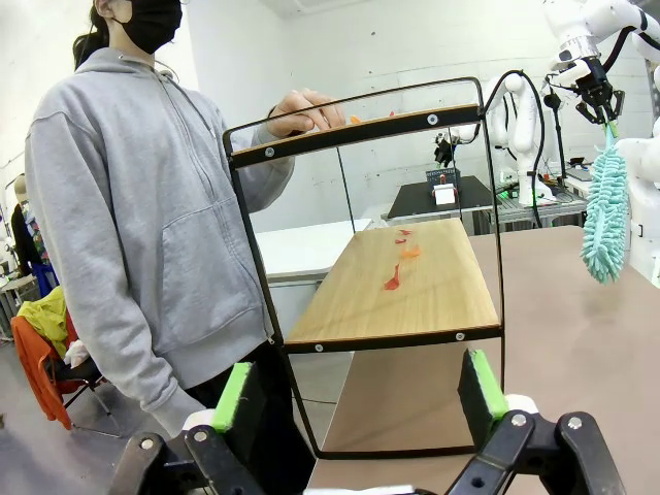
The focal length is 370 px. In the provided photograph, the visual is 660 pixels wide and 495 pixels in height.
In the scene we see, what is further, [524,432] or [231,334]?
[231,334]

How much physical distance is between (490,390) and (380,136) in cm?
22.4

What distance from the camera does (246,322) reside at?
59.2 cm

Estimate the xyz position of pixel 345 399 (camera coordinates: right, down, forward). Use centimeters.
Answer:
(2.2, 19.8, 48.2)

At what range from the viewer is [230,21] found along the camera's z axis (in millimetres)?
2093

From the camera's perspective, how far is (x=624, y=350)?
407mm

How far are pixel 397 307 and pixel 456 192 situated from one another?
1.758 metres

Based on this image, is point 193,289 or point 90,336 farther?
point 193,289

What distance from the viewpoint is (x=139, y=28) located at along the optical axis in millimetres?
465

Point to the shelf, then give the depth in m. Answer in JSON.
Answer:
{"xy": [438, 299], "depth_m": 0.365}

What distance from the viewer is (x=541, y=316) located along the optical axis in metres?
0.561

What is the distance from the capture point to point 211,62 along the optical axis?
6.266ft

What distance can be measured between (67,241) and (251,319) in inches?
12.53

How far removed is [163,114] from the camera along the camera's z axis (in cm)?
50.4

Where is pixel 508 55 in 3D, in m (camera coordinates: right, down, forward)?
(1.651, -1.829, 2.847)

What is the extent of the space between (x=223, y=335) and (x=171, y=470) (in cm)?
48.7

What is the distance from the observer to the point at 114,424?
1719 mm

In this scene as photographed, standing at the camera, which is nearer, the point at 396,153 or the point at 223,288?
the point at 223,288
